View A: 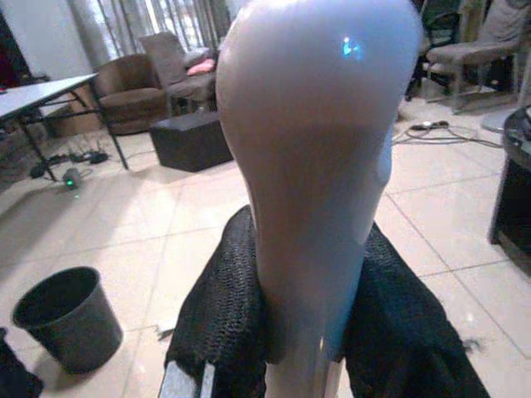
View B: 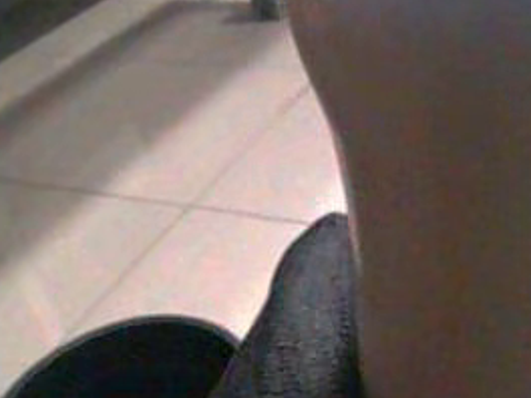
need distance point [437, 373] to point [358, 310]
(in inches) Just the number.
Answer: 0.3
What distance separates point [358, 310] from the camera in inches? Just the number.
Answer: 2.5
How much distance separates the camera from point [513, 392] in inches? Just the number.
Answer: 2.2
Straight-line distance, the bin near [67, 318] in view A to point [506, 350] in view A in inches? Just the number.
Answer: 44.1
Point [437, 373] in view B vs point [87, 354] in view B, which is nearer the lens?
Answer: point [437, 373] in view B
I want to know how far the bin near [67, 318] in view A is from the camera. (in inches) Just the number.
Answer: 34.3
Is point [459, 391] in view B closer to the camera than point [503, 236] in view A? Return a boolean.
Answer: true
